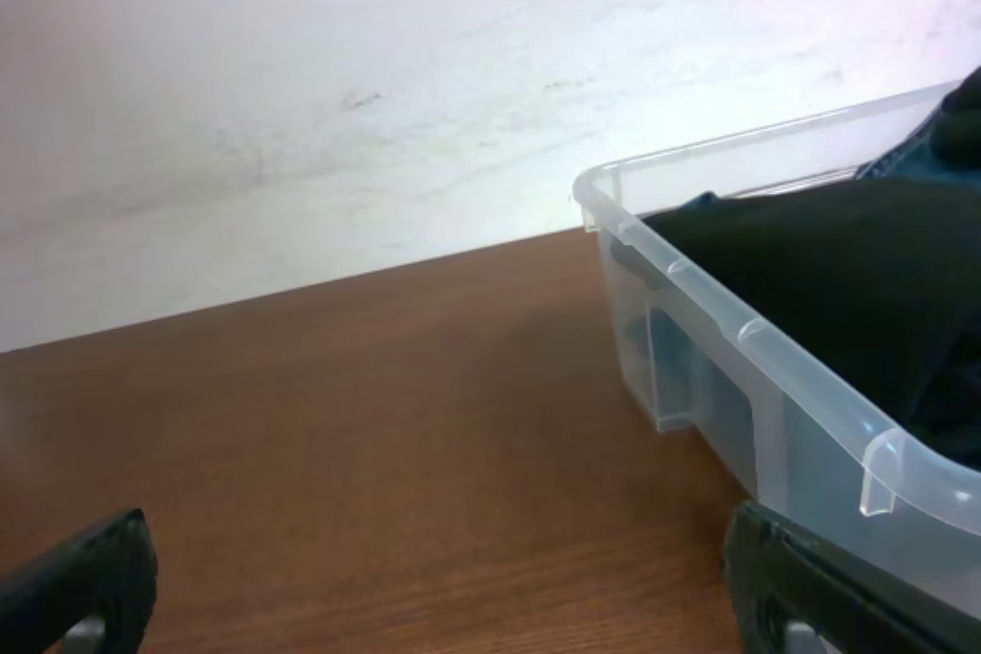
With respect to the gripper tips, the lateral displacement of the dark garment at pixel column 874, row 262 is 15 cm right.
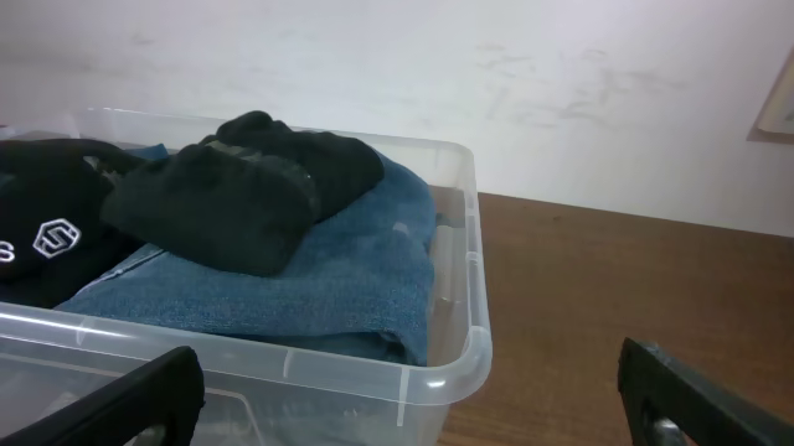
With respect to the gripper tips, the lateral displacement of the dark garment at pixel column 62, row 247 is 19 cm left.
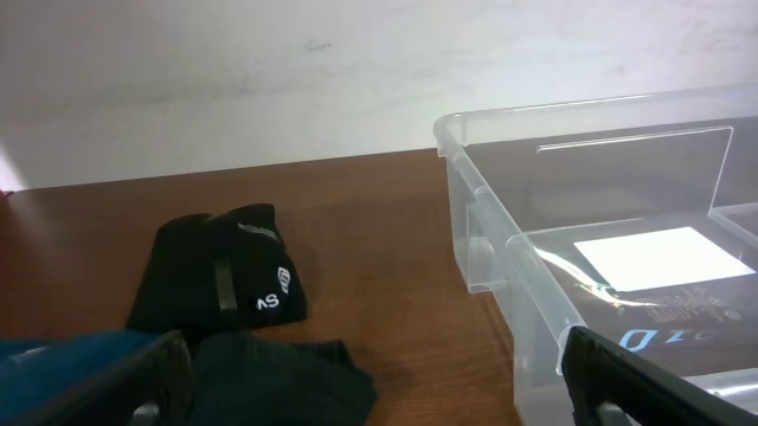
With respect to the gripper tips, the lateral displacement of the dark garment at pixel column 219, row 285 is 13 cm left.
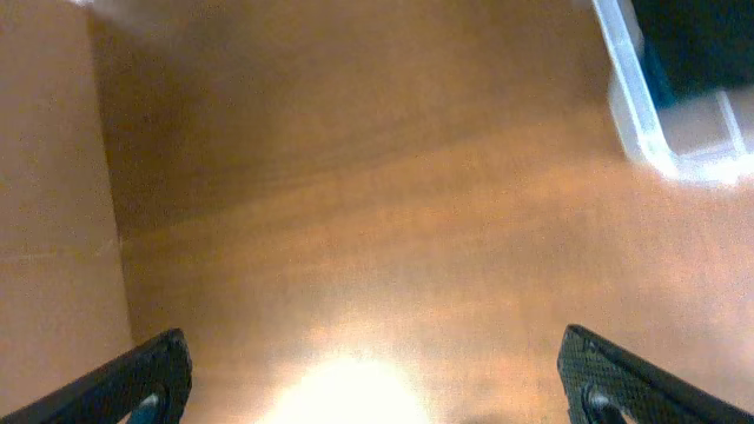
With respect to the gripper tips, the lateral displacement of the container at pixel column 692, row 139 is 26 cm right.
